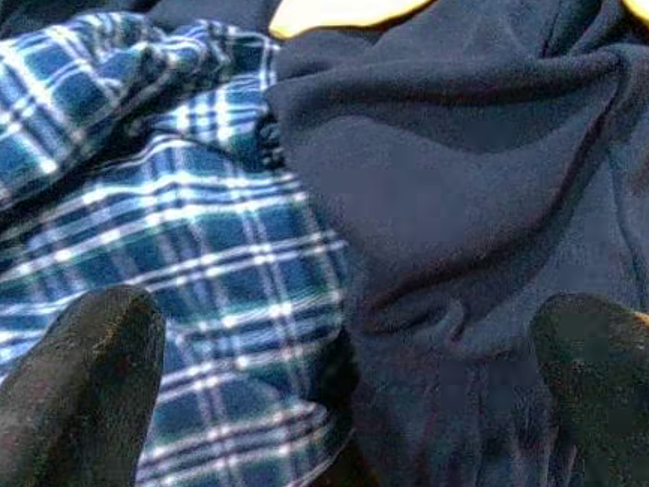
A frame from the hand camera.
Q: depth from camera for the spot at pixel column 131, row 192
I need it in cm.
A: 15.8
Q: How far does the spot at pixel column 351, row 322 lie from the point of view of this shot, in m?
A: 0.149
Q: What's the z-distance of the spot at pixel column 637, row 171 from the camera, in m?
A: 0.145
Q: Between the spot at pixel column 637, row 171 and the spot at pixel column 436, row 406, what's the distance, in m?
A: 0.074
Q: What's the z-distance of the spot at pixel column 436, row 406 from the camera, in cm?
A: 14.7
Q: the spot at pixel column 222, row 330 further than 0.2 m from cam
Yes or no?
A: no
